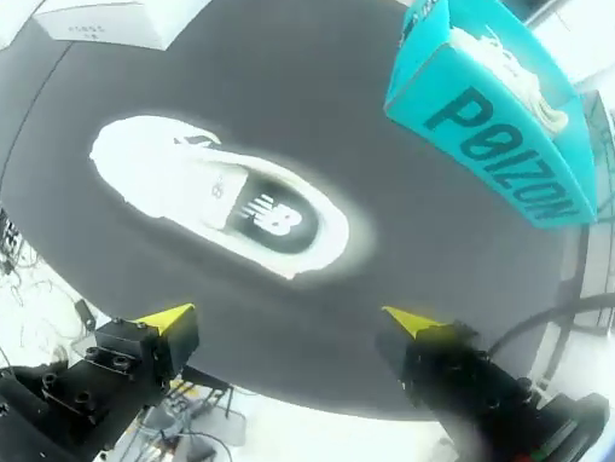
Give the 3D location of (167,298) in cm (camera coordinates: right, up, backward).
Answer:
(-16.2, -8.1, -25.9)

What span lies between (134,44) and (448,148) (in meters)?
0.499

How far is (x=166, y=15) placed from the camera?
20.8 centimetres

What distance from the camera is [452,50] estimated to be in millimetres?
160

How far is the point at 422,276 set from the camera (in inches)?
12.22

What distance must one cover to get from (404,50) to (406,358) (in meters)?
0.377

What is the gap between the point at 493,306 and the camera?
335mm

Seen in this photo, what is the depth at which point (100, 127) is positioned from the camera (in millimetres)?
244

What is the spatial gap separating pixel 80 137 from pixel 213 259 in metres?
0.275

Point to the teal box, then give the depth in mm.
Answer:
[493, 119], 210 mm

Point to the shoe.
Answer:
(221, 197)

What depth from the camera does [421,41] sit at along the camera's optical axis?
0.705ft

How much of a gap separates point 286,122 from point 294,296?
0.205 meters

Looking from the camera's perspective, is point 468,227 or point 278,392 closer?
point 278,392

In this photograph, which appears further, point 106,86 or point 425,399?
point 106,86

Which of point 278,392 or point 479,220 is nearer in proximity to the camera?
point 278,392

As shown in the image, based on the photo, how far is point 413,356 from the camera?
71mm

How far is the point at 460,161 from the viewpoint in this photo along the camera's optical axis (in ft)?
1.048

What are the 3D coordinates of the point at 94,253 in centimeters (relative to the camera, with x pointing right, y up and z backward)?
(-27.0, -3.4, -24.3)
